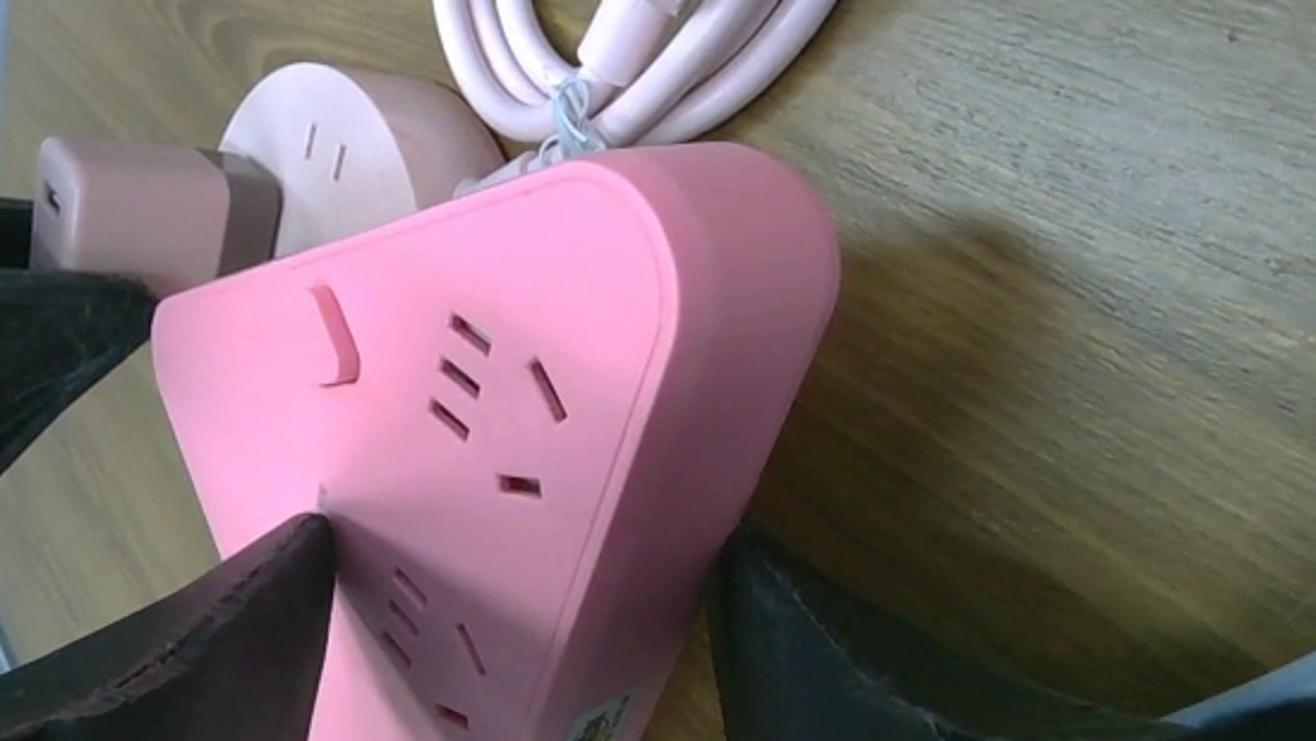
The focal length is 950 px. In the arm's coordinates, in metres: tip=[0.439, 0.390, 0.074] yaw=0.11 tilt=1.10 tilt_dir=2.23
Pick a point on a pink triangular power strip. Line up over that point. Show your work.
Pink triangular power strip: pixel (530, 387)
Going straight down, the gripper lands at: (520, 529)
Error right in the image ~ 0.032 m
Error up in the image ~ 0.022 m
Image right, in the arm's axes = (cos(yaw), sin(yaw)) = (cos(0.11), sin(0.11)) = (0.994, 0.110)
Image up, in the arm's axes = (-sin(yaw), cos(yaw)) = (-0.110, 0.994)
Move = error right * image right + error up * image up = 0.032 * (0.994, 0.110) + 0.022 * (-0.110, 0.994) = (0.029, 0.025) m
New position = tip + move = (0.439, 0.390) + (0.029, 0.025) = (0.468, 0.415) m
Distance to move = sqrt(0.029**2 + 0.025**2) = 0.038 m
Already lined up (within 0.02 m)? 0.038 >= 0.02, so no
